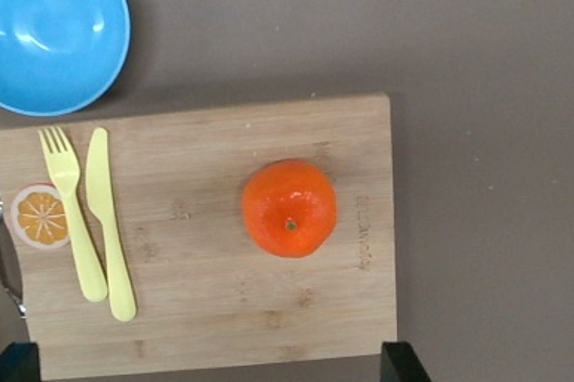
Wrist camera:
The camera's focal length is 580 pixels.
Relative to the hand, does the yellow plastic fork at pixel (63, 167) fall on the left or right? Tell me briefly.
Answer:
Left!
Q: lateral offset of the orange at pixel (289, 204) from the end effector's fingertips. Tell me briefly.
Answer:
Looks like 1.6 inches right.
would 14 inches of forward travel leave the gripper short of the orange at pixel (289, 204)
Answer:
no
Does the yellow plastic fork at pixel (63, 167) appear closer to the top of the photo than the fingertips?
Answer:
Yes.
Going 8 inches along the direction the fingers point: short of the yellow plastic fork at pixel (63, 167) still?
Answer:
yes
